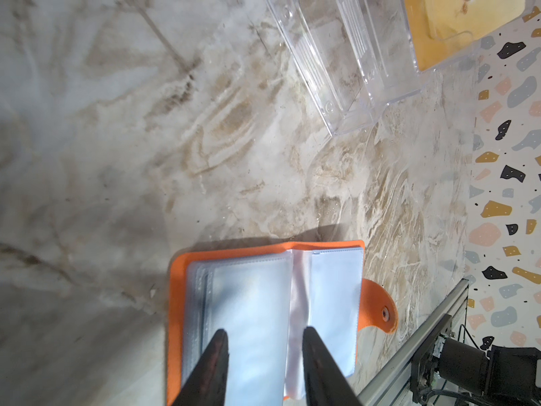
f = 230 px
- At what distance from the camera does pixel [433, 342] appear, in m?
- 0.37 meters
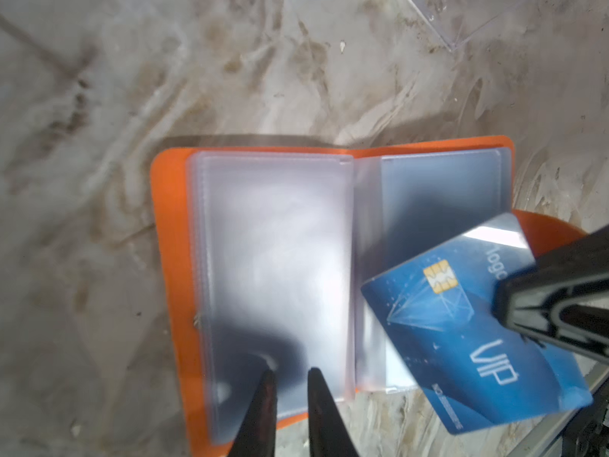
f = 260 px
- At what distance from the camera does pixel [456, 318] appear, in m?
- 0.10 meters
